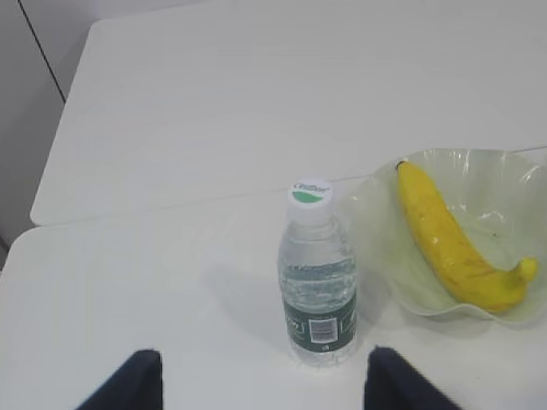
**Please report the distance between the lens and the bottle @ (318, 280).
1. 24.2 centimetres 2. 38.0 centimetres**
2

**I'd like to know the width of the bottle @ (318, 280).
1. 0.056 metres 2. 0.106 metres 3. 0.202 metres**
1

